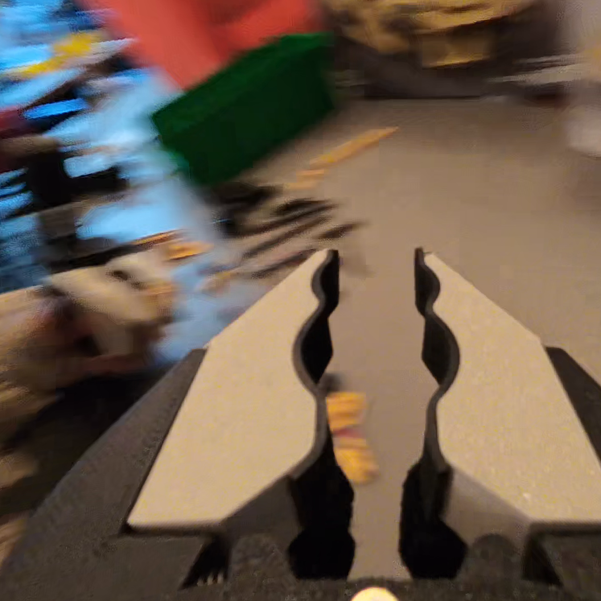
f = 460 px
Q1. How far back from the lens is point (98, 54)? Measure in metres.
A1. roughly 2.871 m

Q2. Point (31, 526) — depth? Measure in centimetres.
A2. roughly 7.1 cm

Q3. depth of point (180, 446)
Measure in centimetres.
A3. roughly 7.8 cm

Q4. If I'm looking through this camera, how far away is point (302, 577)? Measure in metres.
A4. roughly 0.240 m

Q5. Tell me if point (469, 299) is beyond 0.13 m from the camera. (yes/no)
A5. no

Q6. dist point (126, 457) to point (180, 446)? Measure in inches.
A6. roughly 0.3 in

